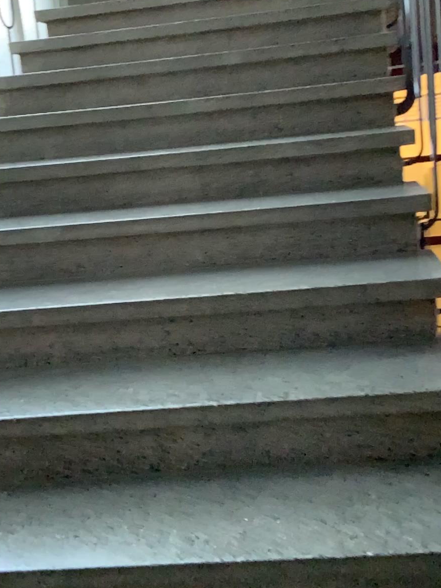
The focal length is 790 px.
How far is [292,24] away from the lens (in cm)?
313

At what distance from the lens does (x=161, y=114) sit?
2.79 m

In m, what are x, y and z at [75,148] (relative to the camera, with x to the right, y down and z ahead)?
(-0.51, -0.51, 2.74)

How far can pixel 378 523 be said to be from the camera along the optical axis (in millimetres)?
1412

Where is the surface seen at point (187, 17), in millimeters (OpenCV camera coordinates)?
(-142, -1186, 3336)

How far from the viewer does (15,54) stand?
11.2 ft

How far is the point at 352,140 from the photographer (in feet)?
7.65

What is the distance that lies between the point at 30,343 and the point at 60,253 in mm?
330

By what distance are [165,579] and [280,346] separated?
657 mm

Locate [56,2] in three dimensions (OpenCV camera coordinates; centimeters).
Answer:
(-81, -143, 382)

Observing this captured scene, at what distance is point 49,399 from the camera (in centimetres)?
173

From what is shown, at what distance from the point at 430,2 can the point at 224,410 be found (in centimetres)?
113

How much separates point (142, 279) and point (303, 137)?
67 centimetres

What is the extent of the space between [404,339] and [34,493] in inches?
35.2

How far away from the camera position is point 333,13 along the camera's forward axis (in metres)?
3.17

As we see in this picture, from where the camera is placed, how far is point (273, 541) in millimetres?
1394

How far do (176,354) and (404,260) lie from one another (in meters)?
0.62

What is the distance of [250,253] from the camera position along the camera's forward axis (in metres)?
2.17
